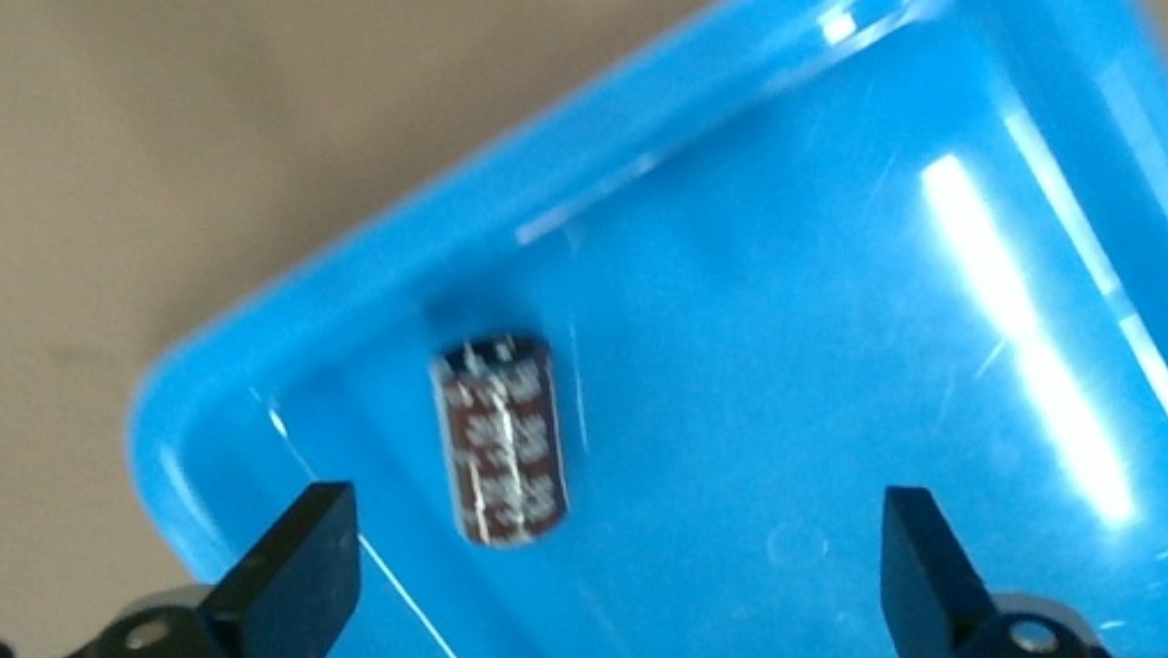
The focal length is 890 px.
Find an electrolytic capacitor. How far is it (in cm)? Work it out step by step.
Location: (502, 440)
Endpoints: (488, 337), (513, 547)
Span in the image = √((513 − 488)² + (547 − 337)²) = 211 px
Real span ≈ 5.2 cm
Depth = focal length × real span / span in the image = 890 × 5.2 / 211 = 21.9 cm
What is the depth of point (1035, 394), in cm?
23.0
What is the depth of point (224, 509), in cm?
22.9
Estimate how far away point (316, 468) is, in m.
0.250
